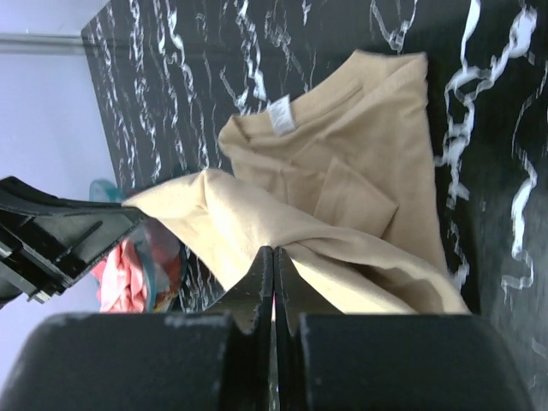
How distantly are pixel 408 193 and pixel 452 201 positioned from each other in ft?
0.097

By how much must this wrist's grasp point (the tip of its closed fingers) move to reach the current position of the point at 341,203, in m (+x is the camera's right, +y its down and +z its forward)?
(0.054, -0.024, 0.127)

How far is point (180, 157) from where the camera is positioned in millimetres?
500

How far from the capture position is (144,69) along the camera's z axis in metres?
0.511

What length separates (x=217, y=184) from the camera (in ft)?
0.725

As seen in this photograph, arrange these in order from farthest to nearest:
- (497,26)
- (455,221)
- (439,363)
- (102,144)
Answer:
(102,144) → (455,221) → (497,26) → (439,363)

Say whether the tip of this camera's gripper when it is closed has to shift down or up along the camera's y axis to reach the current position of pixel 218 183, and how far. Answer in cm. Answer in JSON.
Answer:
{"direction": "up", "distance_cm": 3.6}

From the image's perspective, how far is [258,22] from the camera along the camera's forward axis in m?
0.315

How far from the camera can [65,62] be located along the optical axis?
27.54 inches

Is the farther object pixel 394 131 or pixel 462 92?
pixel 394 131

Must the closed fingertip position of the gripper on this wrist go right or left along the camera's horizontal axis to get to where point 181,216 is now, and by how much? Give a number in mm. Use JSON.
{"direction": "left", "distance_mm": 74}

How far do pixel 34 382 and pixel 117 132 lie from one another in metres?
0.720

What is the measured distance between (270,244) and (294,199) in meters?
0.143

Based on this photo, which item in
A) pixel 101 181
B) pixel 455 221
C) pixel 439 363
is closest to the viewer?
pixel 439 363

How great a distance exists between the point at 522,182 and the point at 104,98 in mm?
711

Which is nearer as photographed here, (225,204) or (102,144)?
(225,204)

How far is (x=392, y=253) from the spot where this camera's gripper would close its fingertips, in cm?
9.0

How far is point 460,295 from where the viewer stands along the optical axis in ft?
0.796

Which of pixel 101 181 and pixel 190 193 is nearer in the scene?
pixel 190 193

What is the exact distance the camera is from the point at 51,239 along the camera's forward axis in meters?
0.272

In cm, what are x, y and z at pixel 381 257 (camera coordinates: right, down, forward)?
(6.1, 2.8, 19.6)

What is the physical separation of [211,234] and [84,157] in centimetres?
62.6

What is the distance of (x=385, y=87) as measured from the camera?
0.228 meters

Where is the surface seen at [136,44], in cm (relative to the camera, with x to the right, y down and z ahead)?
(-21.5, -25.2, 50.7)

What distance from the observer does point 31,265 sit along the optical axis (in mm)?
266

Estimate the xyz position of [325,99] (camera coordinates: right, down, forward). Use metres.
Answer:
(0.040, -0.090, 0.274)
